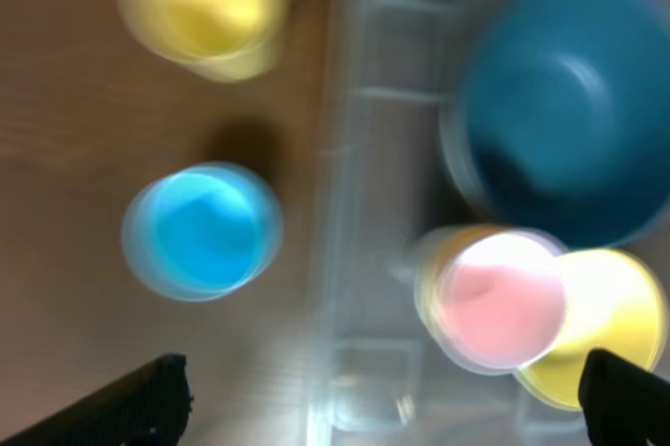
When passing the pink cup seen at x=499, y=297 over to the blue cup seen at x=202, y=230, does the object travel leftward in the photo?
Yes
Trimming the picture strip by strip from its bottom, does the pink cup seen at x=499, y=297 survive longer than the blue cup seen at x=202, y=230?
No
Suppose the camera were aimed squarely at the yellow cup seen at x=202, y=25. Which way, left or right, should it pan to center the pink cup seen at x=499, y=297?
Right
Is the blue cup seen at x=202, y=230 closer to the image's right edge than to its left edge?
No
